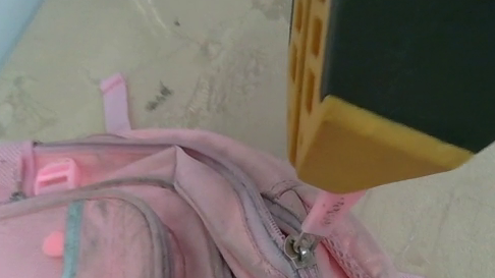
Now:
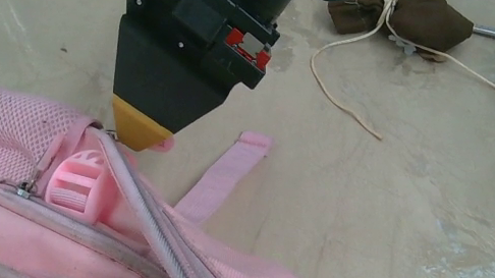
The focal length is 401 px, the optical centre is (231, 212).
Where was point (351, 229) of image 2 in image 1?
[489, 182]
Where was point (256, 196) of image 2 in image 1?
hidden
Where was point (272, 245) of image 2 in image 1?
[385, 205]
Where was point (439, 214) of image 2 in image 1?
out of view
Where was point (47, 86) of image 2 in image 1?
[163, 60]
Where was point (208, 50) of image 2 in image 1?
moved
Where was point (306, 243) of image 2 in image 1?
[427, 201]
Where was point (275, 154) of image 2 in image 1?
hidden
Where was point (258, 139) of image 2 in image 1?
hidden
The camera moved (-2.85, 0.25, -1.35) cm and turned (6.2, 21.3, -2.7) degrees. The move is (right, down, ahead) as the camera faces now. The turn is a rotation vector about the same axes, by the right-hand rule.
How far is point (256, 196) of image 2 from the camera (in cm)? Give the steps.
In image 1: hidden, so can't triangulate
Depth by eye ≈ 29.3 cm
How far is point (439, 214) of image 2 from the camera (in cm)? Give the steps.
In image 1: out of view, so can't triangulate
Depth by eye ≈ 28.3 cm
